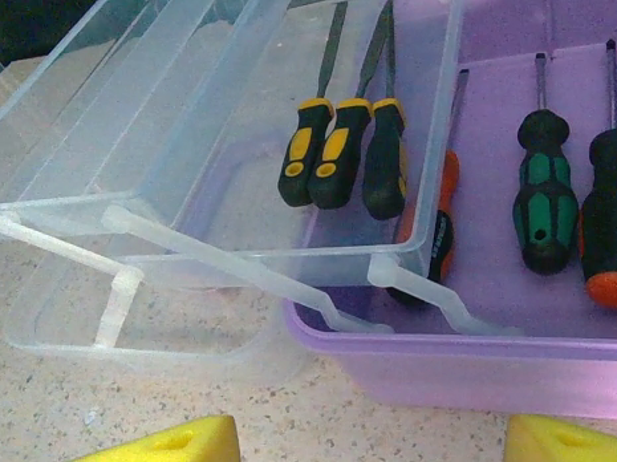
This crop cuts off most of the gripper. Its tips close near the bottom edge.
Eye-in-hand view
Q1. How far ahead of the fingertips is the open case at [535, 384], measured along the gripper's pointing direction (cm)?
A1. 7.4cm

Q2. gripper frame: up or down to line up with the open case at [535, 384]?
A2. Down

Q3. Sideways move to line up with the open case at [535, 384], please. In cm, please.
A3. Right: 5.9cm

